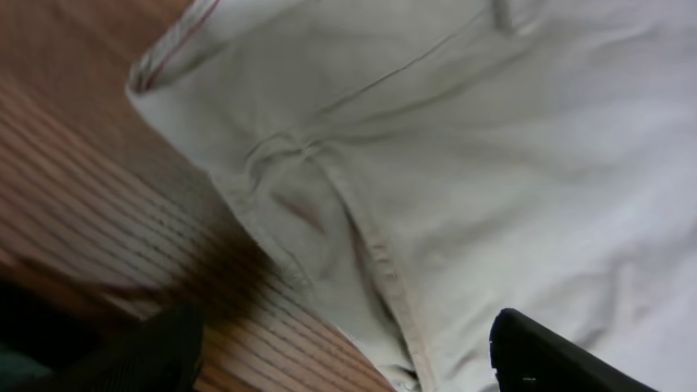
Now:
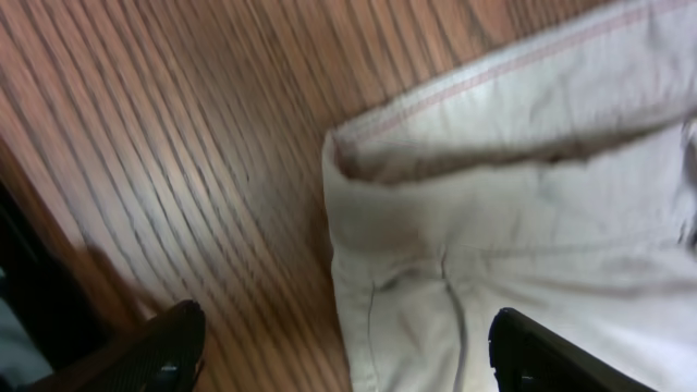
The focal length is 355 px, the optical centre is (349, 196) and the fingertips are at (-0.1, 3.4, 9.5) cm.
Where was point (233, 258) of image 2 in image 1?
[152, 224]
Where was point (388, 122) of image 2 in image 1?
[189, 33]
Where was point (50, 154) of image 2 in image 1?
out of view
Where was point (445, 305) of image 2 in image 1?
[314, 172]
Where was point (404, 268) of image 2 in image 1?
[256, 156]
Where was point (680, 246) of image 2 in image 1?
[489, 31]
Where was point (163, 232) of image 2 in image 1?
[73, 222]
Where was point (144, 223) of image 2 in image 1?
[52, 221]
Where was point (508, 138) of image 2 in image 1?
out of view
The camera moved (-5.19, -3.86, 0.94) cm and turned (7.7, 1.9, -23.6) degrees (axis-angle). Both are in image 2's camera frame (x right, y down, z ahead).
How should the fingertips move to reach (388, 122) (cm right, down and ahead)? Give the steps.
Same point in image 1: (189, 33)
Lens distortion: small
With the camera's turn undone = (189, 33) rotated by (-7.7, -1.9, 23.6) degrees = (251, 36)
Parallax in x = 251 - 388 = -137 px
Pixels from centre = 251 - 349 = -98 px
Depth = (focal length * move right - pixels from centre * move ahead) / parallax = (355 * (-5.19) - (-98) * 0.94) / (-137) = (-1842.45 - (-92.12)) / (-137) = -1750.33 / (-137) = 12.8 cm
Right of the camera = (x - centre x) * depth / focal length = (388 - 349) * 12.8 / 355 = 1.4 cm
Down from the camera = (y - centre y) * depth / focal length = (122 - 196) * 12.8 / 355 = -2.7 cm
From the fingertips = (right, down, depth) - fingertips = (1.4, -2.7, 12.8) - (-0.1, 3.4, 9.5) = (1.5, -6.1, 3.3) cm
Would the fingertips close on that exact spot? no
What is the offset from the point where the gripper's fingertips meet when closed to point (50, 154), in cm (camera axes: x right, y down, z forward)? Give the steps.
Same point in image 1: out of view, so can't triangulate
Depth by eye: about 13.8 cm
Right of the camera: about -11.8 cm
Down from the camera: about -1.7 cm
From the fingertips = (right, down, depth) - fingertips = (-11.8, -1.7, 13.8) - (-0.1, 3.4, 9.5) = (-11.7, -5.1, 4.3) cm
Would the fingertips close on that exact spot? no
